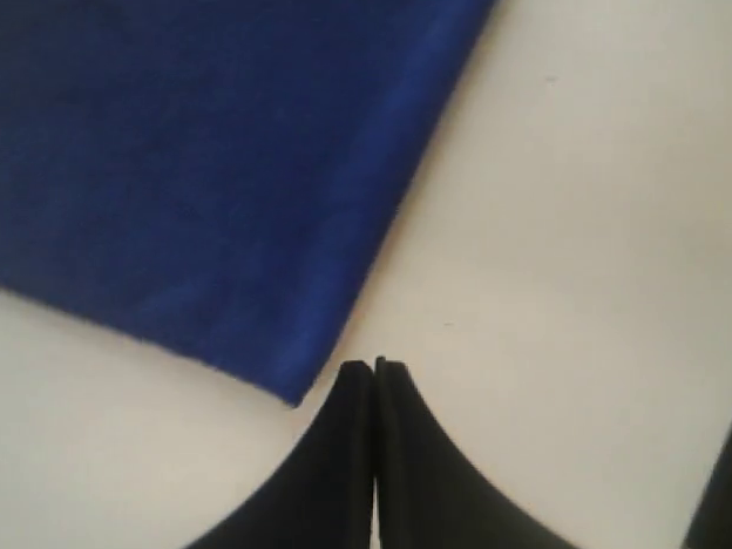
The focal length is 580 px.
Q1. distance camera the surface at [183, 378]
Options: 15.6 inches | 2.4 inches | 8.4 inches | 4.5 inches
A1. 8.4 inches

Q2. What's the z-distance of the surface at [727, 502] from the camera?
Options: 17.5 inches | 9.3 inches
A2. 9.3 inches

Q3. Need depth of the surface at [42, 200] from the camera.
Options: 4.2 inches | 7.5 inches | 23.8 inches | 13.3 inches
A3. 7.5 inches

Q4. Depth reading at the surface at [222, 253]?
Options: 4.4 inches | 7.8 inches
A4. 7.8 inches

